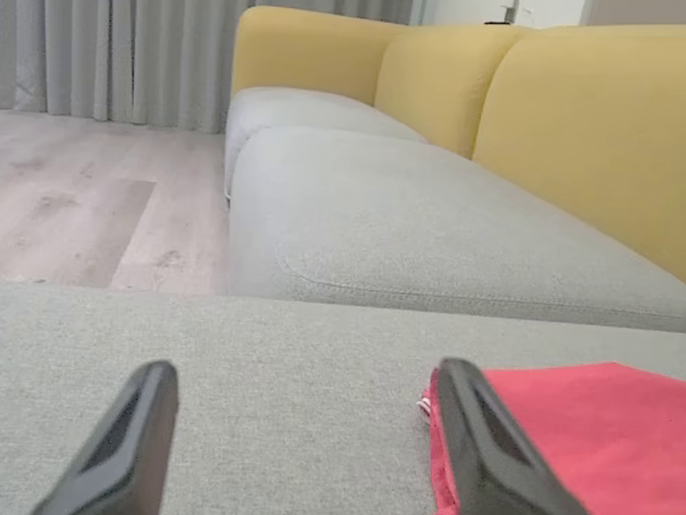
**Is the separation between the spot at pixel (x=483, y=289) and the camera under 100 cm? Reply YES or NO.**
YES

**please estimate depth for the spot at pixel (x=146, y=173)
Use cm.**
253.0 cm

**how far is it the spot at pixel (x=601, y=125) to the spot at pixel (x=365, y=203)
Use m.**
0.544 m

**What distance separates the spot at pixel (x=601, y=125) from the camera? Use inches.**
47.1 in

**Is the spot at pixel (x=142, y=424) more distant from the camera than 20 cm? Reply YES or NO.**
NO

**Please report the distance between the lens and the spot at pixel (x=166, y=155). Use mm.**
2907 mm

